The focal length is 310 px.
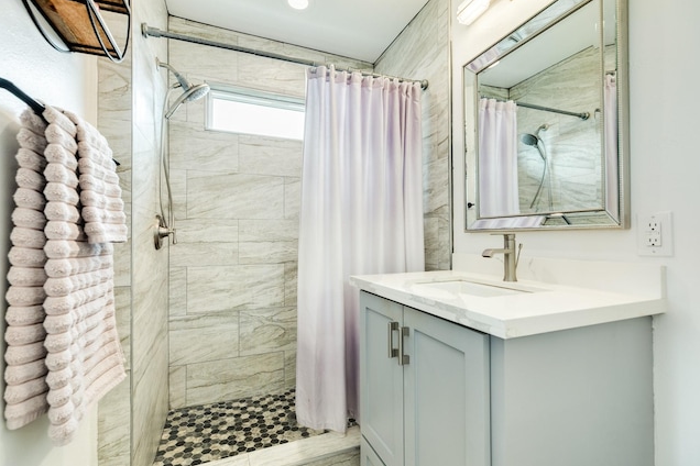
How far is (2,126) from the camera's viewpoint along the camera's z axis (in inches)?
24.6

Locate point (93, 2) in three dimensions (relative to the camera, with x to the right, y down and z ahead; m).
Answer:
(-0.58, -0.52, 0.70)

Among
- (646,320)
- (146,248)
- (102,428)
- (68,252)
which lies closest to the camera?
(68,252)

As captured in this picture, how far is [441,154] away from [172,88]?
5.20ft

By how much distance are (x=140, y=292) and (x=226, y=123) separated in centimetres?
133

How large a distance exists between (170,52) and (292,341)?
2096mm

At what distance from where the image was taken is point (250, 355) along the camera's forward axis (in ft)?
7.01

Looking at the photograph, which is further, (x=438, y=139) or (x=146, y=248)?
(x=438, y=139)

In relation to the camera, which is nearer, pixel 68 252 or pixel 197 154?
pixel 68 252

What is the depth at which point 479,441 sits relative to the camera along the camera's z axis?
72 centimetres

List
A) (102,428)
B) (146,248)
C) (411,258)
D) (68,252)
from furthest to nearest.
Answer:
(411,258)
(146,248)
(102,428)
(68,252)

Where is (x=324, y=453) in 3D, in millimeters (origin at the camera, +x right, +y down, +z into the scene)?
(-120, 1026, 1434)

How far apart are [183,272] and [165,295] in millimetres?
170

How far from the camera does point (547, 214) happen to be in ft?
3.92

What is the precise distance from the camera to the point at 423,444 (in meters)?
0.93

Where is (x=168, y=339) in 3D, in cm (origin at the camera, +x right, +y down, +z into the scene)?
(-115, 68, 197)

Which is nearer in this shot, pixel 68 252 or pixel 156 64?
pixel 68 252

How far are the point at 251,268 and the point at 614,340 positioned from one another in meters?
1.92

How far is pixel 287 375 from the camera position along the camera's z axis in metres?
2.21

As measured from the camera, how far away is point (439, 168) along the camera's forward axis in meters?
1.80

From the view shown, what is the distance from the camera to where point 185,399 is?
6.50 ft

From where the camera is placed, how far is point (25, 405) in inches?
23.0

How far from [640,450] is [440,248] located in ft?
3.56
